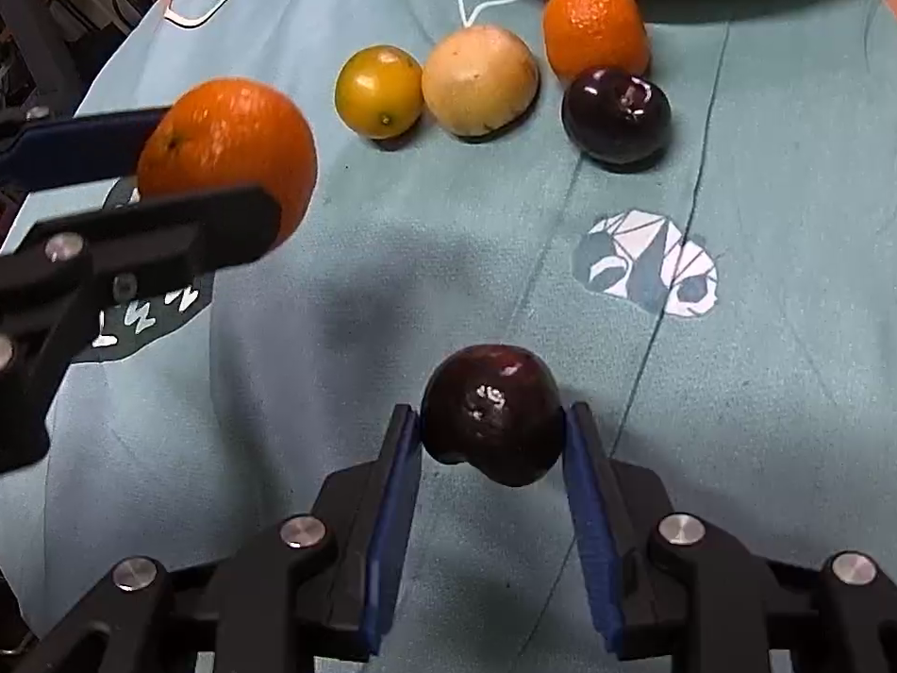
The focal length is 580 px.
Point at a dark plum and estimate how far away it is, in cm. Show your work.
Location: (493, 414)
Edge pixels: (476, 467), (520, 347)
Apparent size = √((520 − 476)² + (467 − 347)²) = 128 px
Physical size ≈ 2.6 cm
Distance = focal length × physical size ÷ apparent size = 580 × 2.6 ÷ 128 = 11.8 cm
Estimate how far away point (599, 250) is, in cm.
18.2
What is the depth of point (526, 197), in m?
0.20
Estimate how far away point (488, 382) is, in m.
0.12
